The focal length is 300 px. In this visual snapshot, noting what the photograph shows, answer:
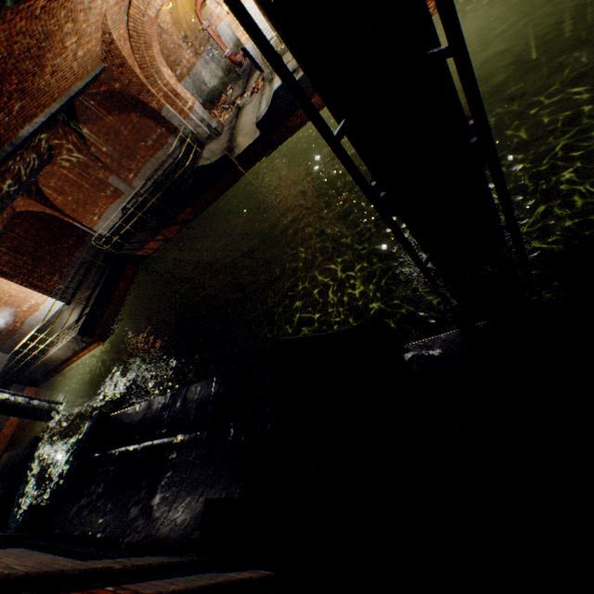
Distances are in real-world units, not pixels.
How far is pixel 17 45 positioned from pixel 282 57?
8268 mm

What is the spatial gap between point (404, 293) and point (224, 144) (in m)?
9.55

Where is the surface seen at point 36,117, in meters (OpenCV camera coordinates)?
(-6.77, -4.67, 7.73)

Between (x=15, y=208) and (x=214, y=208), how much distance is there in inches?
407

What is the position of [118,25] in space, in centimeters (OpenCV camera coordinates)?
(-587, -891, 975)

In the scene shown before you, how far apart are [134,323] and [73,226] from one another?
7214mm

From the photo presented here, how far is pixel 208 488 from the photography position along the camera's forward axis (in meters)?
3.53

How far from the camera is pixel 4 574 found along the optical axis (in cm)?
158

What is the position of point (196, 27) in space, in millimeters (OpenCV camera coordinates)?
(-5716, -15305, 16859)

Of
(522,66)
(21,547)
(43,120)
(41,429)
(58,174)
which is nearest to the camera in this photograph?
(21,547)

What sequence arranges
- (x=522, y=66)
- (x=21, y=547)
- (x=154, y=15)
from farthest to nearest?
(x=154, y=15) > (x=522, y=66) > (x=21, y=547)

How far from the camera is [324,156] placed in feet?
38.9

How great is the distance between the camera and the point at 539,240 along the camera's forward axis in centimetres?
768

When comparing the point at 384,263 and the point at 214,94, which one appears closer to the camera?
the point at 384,263

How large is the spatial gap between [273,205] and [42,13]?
9172mm

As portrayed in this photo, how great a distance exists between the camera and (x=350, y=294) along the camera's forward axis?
11.1m

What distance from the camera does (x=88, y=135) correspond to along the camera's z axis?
13492 millimetres

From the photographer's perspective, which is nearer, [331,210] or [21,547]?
[21,547]

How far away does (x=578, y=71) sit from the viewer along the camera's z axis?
868cm

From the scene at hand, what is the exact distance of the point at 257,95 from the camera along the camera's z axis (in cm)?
1342

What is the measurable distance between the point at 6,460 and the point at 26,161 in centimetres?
1105

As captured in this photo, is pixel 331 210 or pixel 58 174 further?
pixel 58 174

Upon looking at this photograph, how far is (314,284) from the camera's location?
41.8 ft
